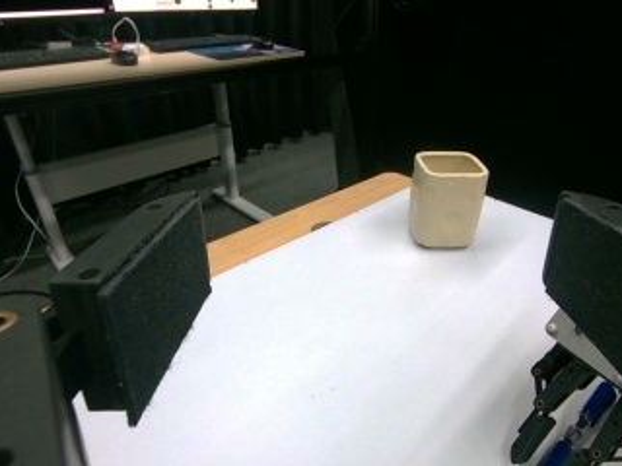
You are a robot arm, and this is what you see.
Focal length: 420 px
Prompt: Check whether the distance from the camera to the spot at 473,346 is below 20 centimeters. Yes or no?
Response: no

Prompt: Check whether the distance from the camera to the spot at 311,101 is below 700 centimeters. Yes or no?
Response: yes

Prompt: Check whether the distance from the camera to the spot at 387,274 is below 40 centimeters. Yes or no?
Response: no

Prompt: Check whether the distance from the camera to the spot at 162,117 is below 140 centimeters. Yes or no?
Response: no

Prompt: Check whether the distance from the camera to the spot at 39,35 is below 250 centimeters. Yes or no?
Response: yes

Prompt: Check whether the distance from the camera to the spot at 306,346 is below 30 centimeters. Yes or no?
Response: no

